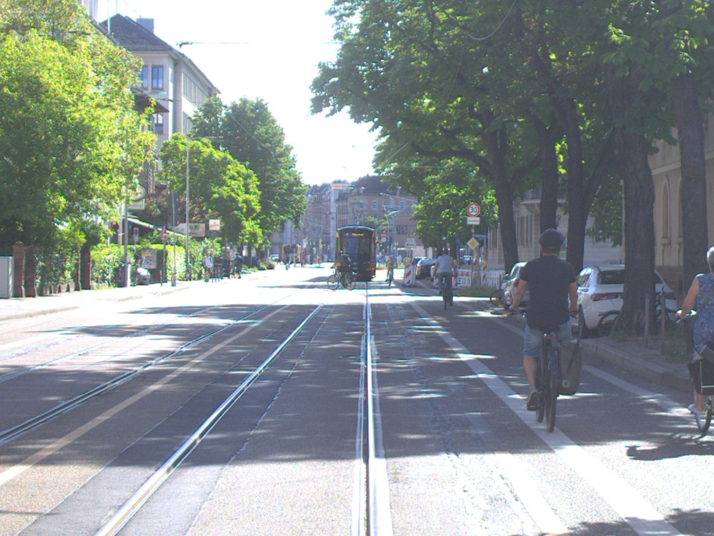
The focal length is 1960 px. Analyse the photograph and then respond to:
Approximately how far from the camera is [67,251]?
6957cm

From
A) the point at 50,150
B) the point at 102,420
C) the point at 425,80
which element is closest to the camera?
the point at 102,420

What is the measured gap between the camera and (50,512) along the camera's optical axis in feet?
38.2

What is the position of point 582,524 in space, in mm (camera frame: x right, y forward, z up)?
(1313, 11360, -1480)

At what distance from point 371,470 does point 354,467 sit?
0.30m

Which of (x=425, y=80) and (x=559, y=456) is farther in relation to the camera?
(x=425, y=80)

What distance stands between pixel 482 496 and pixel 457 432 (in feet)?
16.0

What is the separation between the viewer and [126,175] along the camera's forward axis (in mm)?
68576

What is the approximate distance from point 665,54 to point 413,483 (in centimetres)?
2072

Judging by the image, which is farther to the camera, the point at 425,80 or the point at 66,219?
the point at 66,219

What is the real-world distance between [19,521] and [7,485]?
187cm

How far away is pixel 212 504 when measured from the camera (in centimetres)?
1215

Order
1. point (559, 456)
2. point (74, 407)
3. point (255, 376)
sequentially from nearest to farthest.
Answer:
1. point (559, 456)
2. point (74, 407)
3. point (255, 376)

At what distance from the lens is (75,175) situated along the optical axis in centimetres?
6577

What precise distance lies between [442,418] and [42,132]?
4883cm

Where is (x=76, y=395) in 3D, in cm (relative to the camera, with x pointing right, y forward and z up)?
(-301, 2108, -136)

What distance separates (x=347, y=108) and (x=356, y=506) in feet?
183

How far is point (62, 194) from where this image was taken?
65.6 meters

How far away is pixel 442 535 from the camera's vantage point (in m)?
10.9

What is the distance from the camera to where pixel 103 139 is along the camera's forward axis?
68.1 meters

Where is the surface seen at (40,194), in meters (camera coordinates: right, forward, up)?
(-10.53, 65.49, 2.44)

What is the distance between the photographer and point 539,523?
37.5 ft

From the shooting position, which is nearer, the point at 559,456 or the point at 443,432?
the point at 559,456
